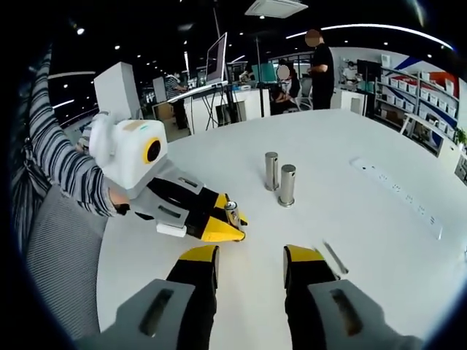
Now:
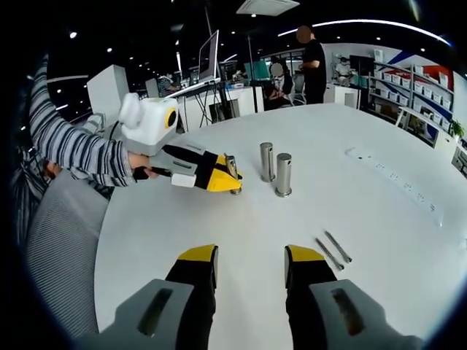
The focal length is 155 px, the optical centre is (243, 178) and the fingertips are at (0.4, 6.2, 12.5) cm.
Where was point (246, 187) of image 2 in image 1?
[249, 196]
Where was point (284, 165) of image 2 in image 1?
[288, 176]
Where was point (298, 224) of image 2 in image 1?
[299, 234]
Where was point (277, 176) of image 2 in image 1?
[280, 186]
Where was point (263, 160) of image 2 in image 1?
[267, 169]
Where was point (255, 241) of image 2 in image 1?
[256, 248]
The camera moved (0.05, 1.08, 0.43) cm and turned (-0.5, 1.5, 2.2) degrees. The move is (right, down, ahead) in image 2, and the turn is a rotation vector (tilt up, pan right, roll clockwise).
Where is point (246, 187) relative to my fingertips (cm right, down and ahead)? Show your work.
In image 1: (249, 196)
Lens distortion: small
Corrected for the turn = (249, 196) rotated by (0.5, -1.5, -2.2) degrees = (246, 194)
Shift in y = 194 - 187 = 7 px, too small to triangulate
Depth by eye ~ 25.8 cm
Right of the camera = (x - centre x) * depth / focal length = (246 - 243) * 25.8 / 155 = 0.5 cm
Down from the camera = (y - centre y) * depth / focal length = (187 - 178) * 25.8 / 155 = 1.5 cm
Offset = (right, down, depth) - fingertips = (0.5, 1.5, 25.8) - (0.4, 6.2, 12.5) = (0.1, -4.7, 13.3) cm
Between the fingers? no
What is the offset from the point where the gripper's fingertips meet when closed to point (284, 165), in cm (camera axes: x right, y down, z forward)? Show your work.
In image 1: (288, 176)
Lens distortion: small
Corrected for the turn = (288, 176) rotated by (0.5, -1.5, -2.2) degrees = (284, 173)
Shift in y = 173 - 165 = 8 px, too small to triangulate
Depth by eye ~ 19.6 cm
Right of the camera ~ 5.3 cm
Down from the camera ~ -1.8 cm
Offset = (right, down, depth) - fingertips = (5.3, -1.8, 19.6) - (0.4, 6.2, 12.5) = (4.9, -8.0, 7.1) cm
Between the fingers? no
